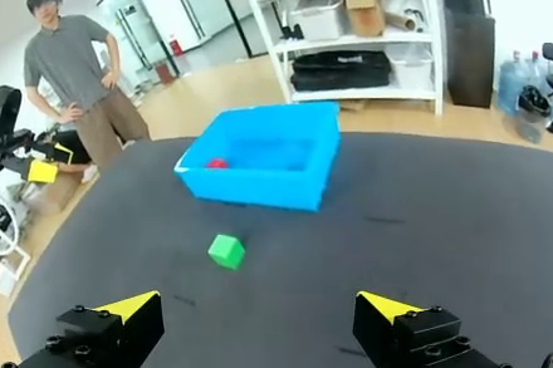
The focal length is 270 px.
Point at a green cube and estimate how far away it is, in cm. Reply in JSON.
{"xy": [226, 250], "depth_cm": 31.9}
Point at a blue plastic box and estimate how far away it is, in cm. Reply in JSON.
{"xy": [277, 150], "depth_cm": 46.2}
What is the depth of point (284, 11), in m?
1.721
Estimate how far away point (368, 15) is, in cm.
113.8
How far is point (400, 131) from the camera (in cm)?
147.0
